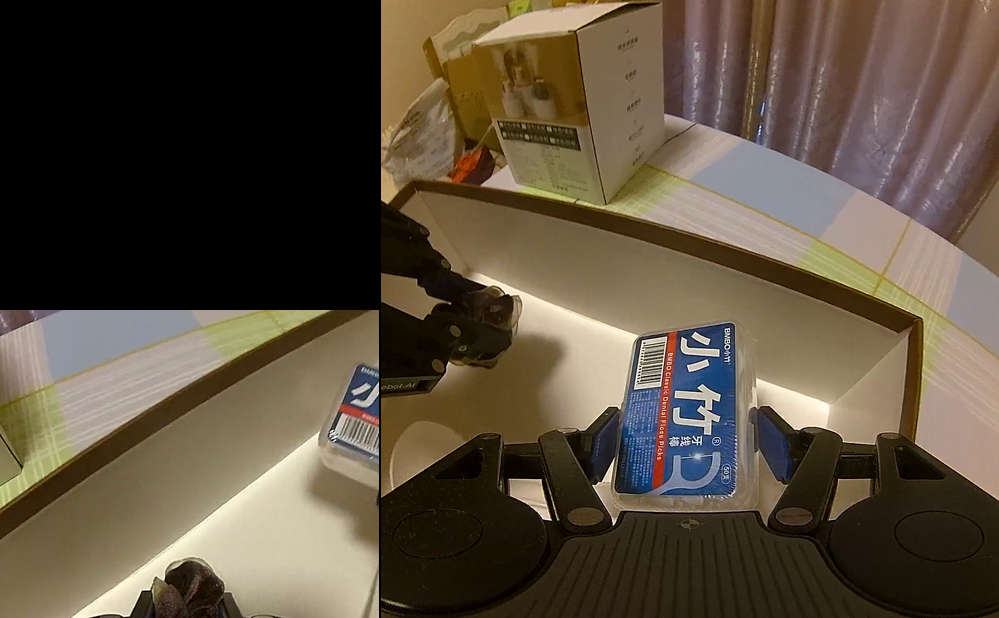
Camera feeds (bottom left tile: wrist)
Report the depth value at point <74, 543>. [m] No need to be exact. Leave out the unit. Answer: 0.16
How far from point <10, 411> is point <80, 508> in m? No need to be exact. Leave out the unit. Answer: 0.20
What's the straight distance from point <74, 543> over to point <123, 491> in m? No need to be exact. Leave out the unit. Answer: 0.03
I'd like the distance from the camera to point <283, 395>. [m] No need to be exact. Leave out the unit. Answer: 0.20
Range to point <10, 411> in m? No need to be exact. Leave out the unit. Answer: 0.31
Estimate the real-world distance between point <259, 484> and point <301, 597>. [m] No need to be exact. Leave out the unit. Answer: 0.08
